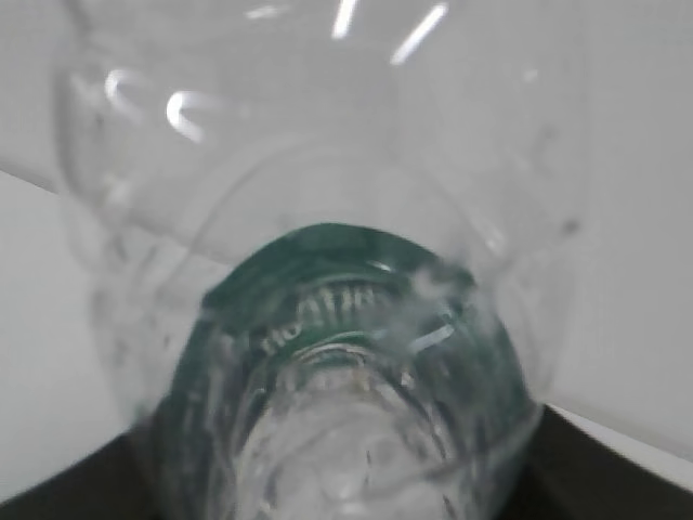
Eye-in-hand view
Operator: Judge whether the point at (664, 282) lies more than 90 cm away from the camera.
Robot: nope
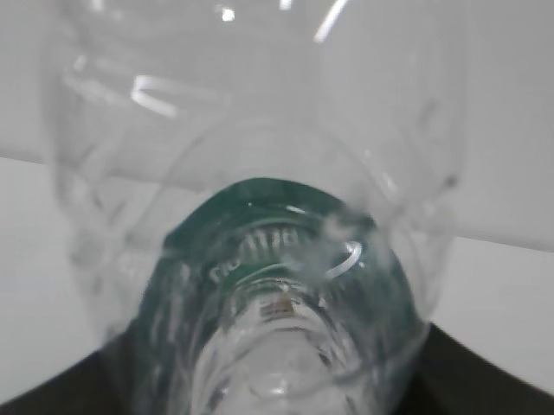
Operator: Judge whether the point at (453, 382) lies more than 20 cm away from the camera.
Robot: nope
